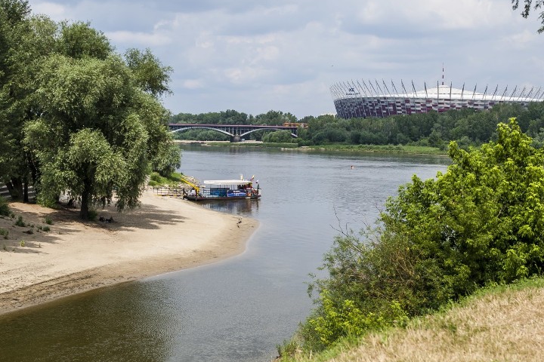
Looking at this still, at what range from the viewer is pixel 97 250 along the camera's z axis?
38.8 metres

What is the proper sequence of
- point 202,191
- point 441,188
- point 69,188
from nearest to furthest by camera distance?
point 441,188, point 69,188, point 202,191

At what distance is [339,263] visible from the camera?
940 inches

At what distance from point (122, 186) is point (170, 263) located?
805 cm

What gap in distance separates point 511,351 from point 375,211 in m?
53.5

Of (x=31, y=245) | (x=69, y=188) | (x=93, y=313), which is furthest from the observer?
(x=69, y=188)

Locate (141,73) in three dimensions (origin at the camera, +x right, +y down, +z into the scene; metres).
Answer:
(-12.56, -10.38, 58.21)

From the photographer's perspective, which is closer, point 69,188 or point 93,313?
point 93,313

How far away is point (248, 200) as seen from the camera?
77322mm

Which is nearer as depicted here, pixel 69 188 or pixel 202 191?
pixel 69 188

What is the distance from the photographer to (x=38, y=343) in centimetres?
2479

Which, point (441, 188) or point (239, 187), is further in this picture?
point (239, 187)

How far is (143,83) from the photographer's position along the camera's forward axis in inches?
2329

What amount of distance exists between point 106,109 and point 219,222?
15811 millimetres

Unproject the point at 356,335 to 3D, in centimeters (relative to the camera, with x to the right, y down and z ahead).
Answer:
(260, 476, 1857)

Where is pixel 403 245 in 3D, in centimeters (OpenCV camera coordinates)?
(489, 239, 2225)

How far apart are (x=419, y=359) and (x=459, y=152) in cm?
1412

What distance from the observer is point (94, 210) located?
4847 centimetres

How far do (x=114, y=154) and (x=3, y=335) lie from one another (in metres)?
20.0

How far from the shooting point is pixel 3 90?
3620cm

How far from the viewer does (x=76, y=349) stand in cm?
2419

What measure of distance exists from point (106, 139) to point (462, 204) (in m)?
30.9

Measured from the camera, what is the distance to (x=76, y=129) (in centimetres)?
4535
